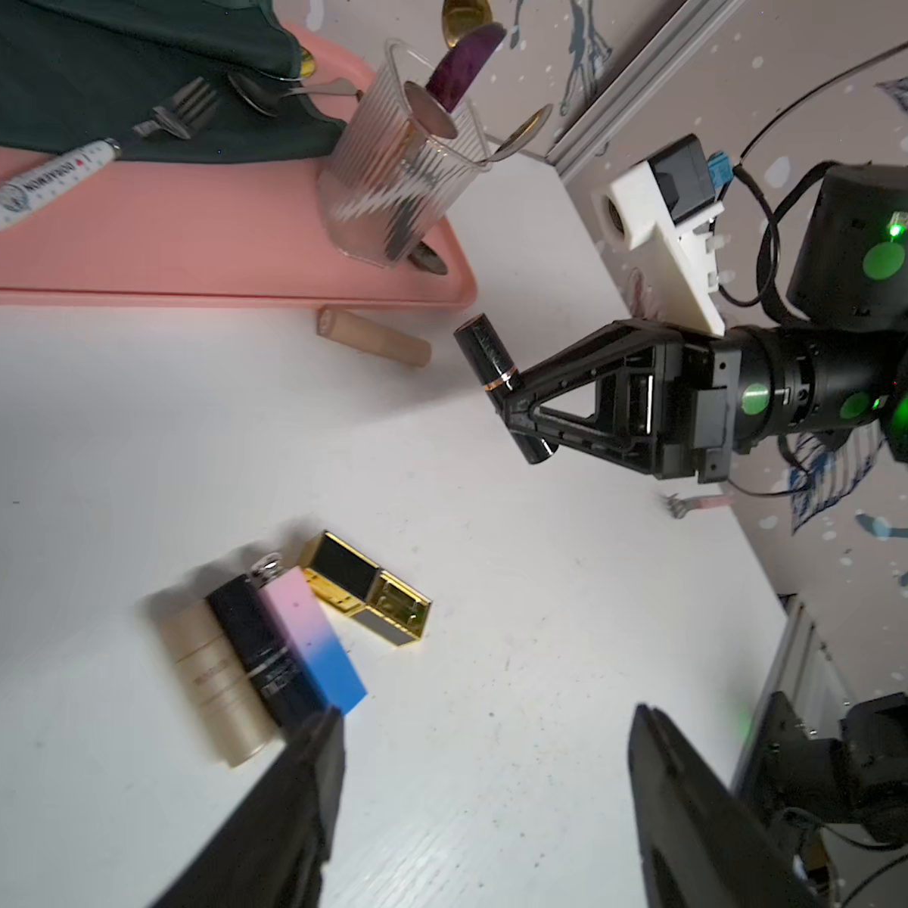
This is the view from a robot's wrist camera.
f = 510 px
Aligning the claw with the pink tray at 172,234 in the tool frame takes 18.4 centimetres left and 5.6 centimetres up.
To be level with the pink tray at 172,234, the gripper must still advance 25.5 centimetres.
